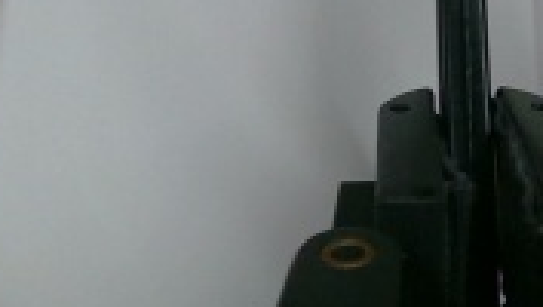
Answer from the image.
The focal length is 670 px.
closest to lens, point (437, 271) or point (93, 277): point (437, 271)
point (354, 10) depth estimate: 13.7 centimeters
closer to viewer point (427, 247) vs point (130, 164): point (427, 247)
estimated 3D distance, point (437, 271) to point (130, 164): 7.1 centimeters
